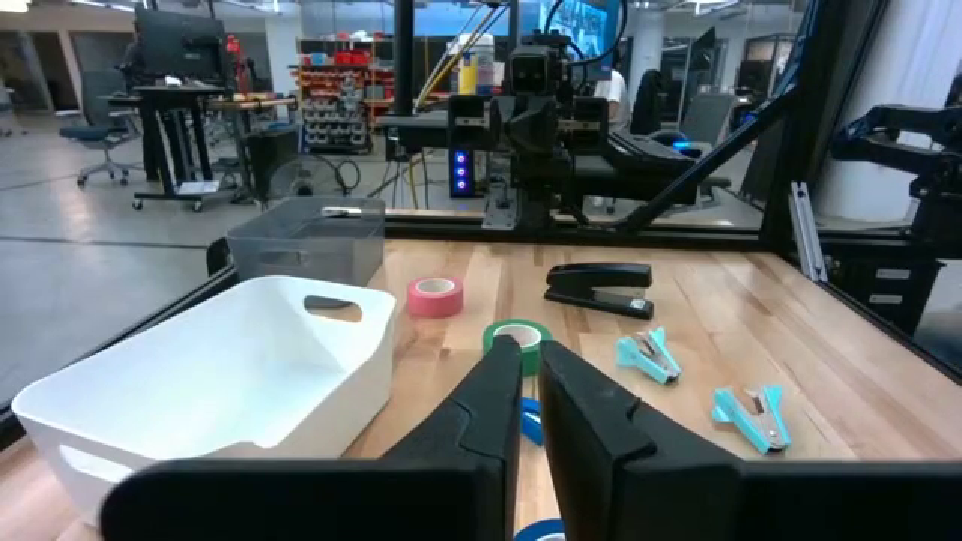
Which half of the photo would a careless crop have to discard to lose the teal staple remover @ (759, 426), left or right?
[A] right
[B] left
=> A
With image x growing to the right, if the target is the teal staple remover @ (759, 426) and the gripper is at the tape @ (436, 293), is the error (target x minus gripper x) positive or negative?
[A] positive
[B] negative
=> A
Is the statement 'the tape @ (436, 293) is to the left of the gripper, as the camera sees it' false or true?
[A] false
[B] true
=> B
